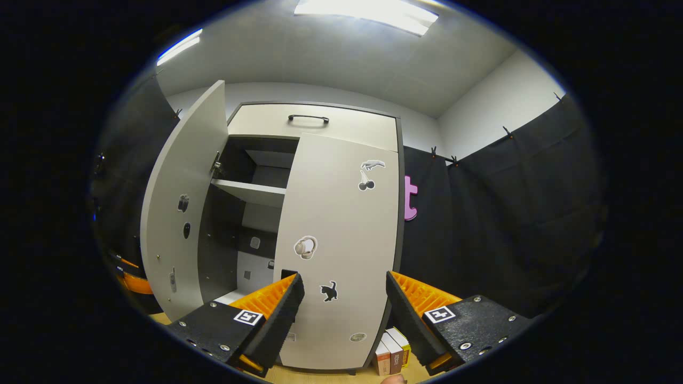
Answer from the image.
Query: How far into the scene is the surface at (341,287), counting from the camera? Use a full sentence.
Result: Relative to the camera, the surface at (341,287) sits at a depth of 308 mm.
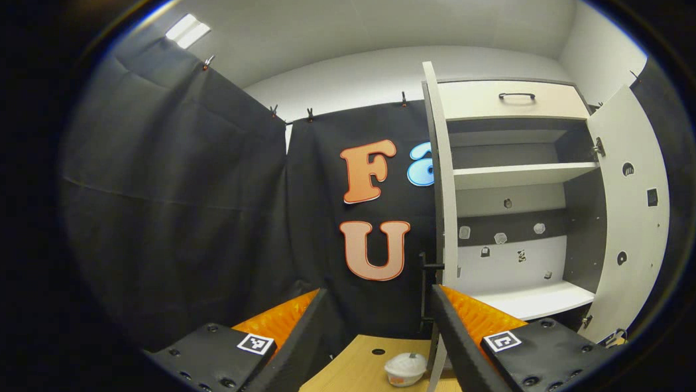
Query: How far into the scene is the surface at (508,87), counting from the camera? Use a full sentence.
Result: Relative to the camera, the surface at (508,87) sits at a depth of 370 mm.
